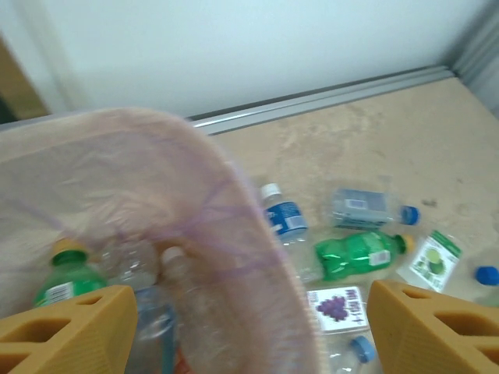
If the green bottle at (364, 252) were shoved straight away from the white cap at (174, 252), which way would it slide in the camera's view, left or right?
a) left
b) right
b
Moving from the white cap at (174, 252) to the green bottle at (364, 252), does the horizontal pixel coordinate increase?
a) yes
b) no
a
